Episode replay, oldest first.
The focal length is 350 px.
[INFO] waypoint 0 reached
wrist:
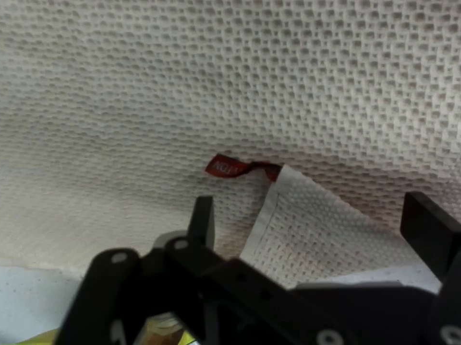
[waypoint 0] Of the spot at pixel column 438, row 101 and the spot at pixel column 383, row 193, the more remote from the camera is the spot at pixel column 383, row 193.
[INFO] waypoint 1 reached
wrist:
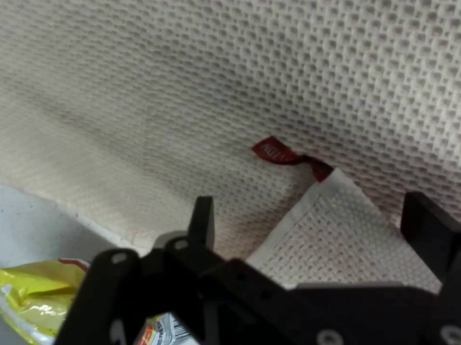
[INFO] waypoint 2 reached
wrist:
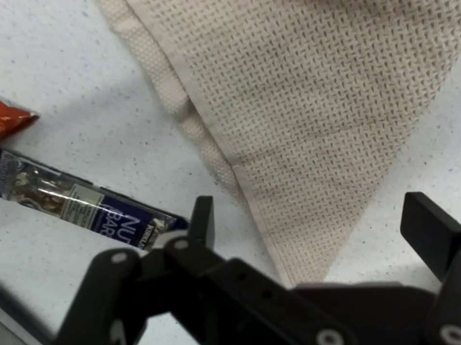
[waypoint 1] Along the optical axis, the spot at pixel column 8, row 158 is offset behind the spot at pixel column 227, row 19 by 11.3 cm.
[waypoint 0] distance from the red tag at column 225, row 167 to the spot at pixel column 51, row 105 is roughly 10.4 cm
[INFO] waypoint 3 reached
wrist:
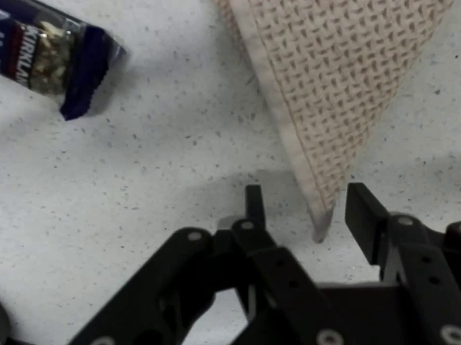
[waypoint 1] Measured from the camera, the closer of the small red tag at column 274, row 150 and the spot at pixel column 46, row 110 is the small red tag at column 274, row 150.
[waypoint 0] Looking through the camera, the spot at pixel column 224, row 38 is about 15.5 cm away.
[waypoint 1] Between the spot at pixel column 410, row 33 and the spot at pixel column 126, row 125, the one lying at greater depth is the spot at pixel column 126, row 125.
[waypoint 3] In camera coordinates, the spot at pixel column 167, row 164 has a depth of 19.8 cm.
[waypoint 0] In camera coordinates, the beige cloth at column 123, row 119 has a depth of 19.1 cm.
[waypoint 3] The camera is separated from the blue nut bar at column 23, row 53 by 14.8 cm.
